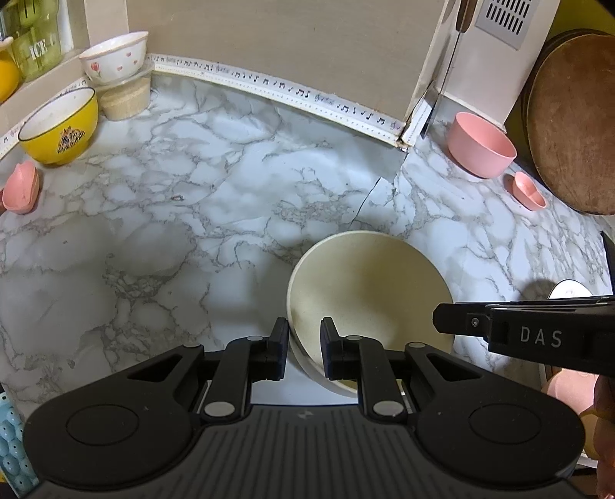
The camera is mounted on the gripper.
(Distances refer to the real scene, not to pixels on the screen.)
For the log: distance between the point at <485, 92> and the point at <435, 191>? Tell me briefly. -> Estimated: 24.1 centimeters.
For the log: distance between the point at <419, 203> and the point at <296, 259>? Tell me briefly. -> Estimated: 16.2 centimeters.
For the log: distance between the point at <369, 402> and the point at <295, 236>? Tell me briefly. -> Estimated: 20.6 centimeters.
Need the camera-distance difference: the point at <435, 191> minus the point at <296, 259>. Tell me briefly. -> Close to 7.7 centimeters.
Looking at this photo, is the point at <198, 233> or the point at <369, 402> farther from where the picture was taken? Answer in a sentence. -> The point at <198, 233> lies farther out.
